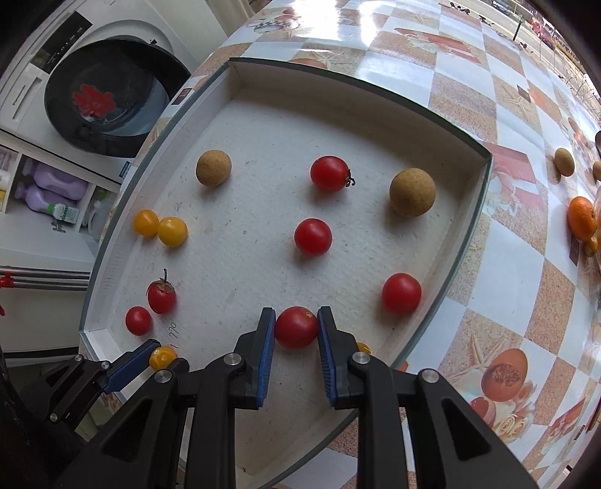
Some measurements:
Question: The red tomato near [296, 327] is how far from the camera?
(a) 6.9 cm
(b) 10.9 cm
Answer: b

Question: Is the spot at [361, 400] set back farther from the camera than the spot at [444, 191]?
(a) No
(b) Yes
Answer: a

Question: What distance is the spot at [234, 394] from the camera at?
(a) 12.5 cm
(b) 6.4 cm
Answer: b

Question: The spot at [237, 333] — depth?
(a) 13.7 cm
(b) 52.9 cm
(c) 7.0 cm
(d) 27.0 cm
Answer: a

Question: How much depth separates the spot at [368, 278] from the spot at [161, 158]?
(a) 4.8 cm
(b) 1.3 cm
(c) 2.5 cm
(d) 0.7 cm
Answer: c

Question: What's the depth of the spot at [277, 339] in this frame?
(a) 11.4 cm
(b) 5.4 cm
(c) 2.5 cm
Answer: a

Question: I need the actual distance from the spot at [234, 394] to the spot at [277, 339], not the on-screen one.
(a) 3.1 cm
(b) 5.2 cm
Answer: b

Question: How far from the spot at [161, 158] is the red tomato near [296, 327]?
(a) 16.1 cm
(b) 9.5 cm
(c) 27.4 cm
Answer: a

